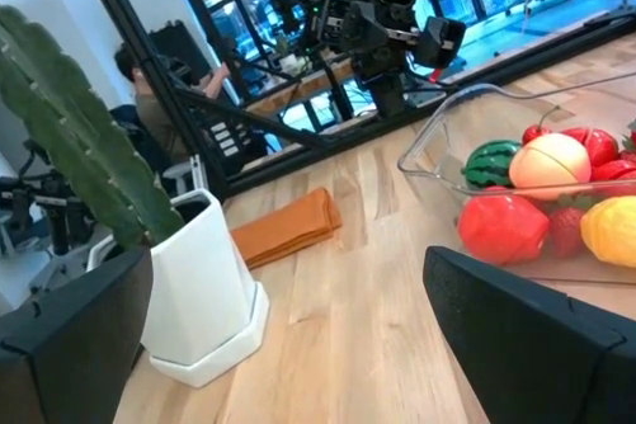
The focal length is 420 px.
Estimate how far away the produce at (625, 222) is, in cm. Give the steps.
Real size ≈ 4.4 cm
Edges: (625, 197), (625, 265)
Size in the image = 265 - 197 = 68 px
Distance = focal length · real size / size in the image = 420 · 4.4 / 68 = 27.2 cm
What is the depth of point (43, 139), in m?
0.336
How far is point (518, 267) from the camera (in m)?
0.318
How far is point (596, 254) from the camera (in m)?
0.272
